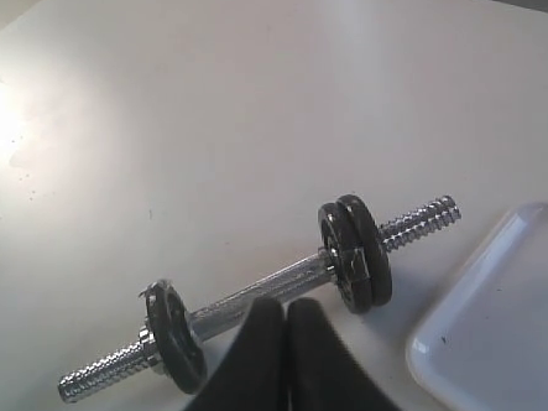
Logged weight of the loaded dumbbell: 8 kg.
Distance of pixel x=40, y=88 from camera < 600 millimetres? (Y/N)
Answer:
N
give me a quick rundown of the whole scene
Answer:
A chrome dumbbell lies diagonally on a pale surface, with one black weight disc toward its left end and two toward its right. Part of a white tray-like object shows at the right edge. Dark gripper fingers poke in at the bottom centre.
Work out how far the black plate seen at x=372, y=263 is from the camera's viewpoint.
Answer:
468 millimetres
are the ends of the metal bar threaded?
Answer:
Yes, both ends of the bar have visible screw threads.
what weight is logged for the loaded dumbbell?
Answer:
8 kg
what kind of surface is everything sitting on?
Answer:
It's a smooth, pale, slightly shiny flat surface.
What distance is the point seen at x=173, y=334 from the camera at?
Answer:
481 millimetres
